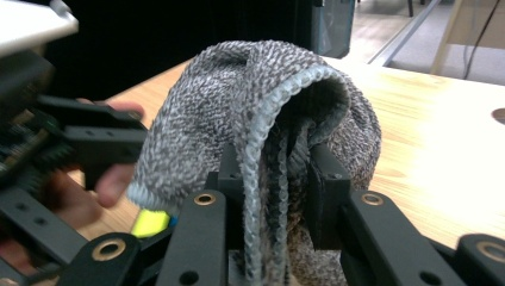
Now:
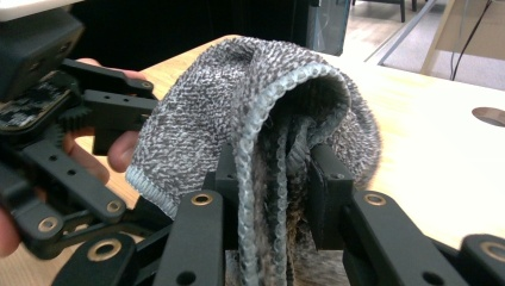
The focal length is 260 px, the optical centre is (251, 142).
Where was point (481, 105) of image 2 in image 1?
[500, 106]
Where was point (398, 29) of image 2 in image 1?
[406, 24]
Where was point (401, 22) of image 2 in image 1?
[410, 16]
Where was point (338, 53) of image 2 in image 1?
[345, 52]
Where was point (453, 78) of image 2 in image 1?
[466, 72]
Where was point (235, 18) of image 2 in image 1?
[238, 23]
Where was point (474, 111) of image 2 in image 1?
[493, 113]
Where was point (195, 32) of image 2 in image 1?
[199, 40]
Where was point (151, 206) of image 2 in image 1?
moved
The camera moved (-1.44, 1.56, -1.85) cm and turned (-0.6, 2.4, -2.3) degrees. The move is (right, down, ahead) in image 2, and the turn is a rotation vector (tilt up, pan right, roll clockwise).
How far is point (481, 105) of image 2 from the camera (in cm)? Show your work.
Match in image 1: (500, 106)
Lens distortion: small
With the camera's turn undone = (500, 106) rotated by (0.6, -2.4, 2.3) degrees = (481, 114)
Disparity in y = 114 − 105 = 9 px, too small to triangulate
Estimated depth ≈ 36.1 cm
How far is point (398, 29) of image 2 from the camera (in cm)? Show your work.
Match in image 1: (406, 24)
Lens distortion: small
With the camera's turn undone = (406, 24) rotated by (0.6, -2.4, 2.3) degrees = (397, 30)
Disparity in x = 397 − 398 = -1 px, too small to triangulate
Estimated depth ≈ 255.7 cm
